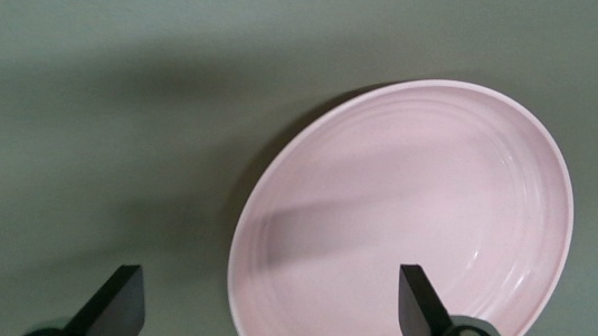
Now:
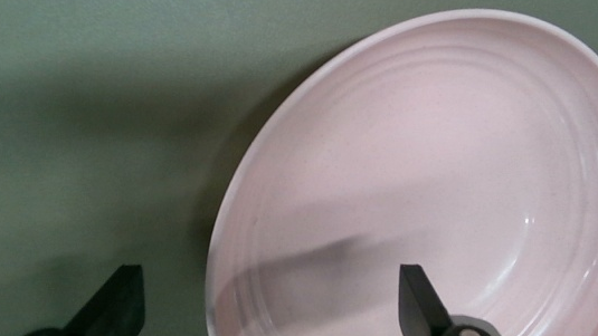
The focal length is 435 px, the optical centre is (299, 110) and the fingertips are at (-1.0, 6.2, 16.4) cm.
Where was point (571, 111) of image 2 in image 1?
[518, 153]
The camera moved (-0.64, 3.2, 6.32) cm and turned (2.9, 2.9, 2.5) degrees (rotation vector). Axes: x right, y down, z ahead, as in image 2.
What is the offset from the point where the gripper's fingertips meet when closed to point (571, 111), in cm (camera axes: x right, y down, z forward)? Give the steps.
In image 1: (518, 153)
Lens distortion: small
With the camera's turn undone = (518, 153) rotated by (-2.9, -2.9, -2.5) degrees = (494, 165)
Parallax in x = 494 - 571 = -77 px
Pixels from centre = 494 - 299 = 195 px
Depth = (focal length * move right - pixels from centre * move ahead) / parallax = (435 * (-0.64) - 195 * 6.32) / (-77) = (-278.4 - 1232.4) / (-77) = -1510.8 / (-77) = 19.6 cm
Right of the camera ≈ 12.4 cm
Down from the camera ≈ 0.0 cm
From the fingertips = (right, down, depth) - fingertips = (12.4, 0.0, 19.6) - (-1.0, 6.2, 16.4) = (13.4, -6.2, 3.2) cm
Between the fingers? no
